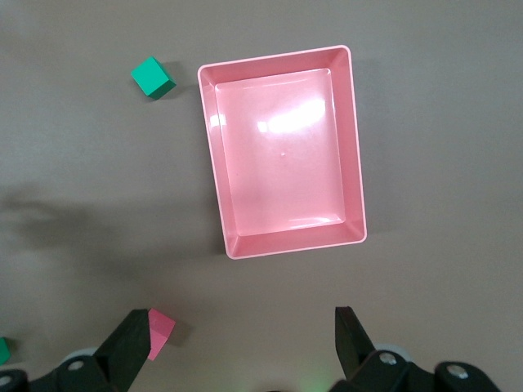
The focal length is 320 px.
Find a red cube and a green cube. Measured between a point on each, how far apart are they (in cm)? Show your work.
Red cube: pixel (161, 329), depth ≈ 63.8 cm
Green cube: pixel (152, 77), depth ≈ 54.0 cm
Difference across the image ≈ 47.4 cm
Depth difference = 63.8 − 54.0 = 9.8 cm
Total distance = √(difference across the image² + depth difference²) = √(47.4² + 9.8²) = 48.4 cm
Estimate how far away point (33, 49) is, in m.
0.581
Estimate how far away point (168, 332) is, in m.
0.646
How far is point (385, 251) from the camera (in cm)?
63.8
